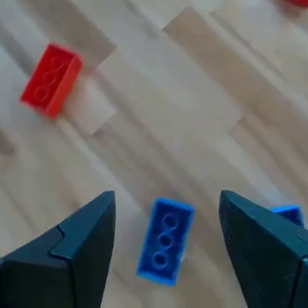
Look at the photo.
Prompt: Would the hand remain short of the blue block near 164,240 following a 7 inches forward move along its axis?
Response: No.

